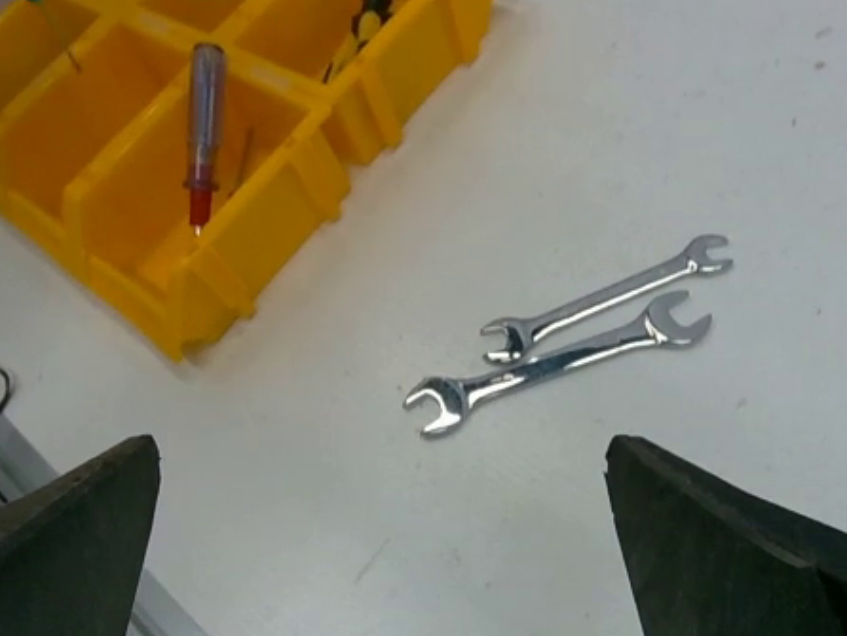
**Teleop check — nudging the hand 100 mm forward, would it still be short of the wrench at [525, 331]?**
yes

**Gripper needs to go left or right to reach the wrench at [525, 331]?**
To grasp the wrench at [525, 331], the jaws have to slide right.

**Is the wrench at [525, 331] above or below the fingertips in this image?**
In the image, the wrench at [525, 331] is above the fingertips.

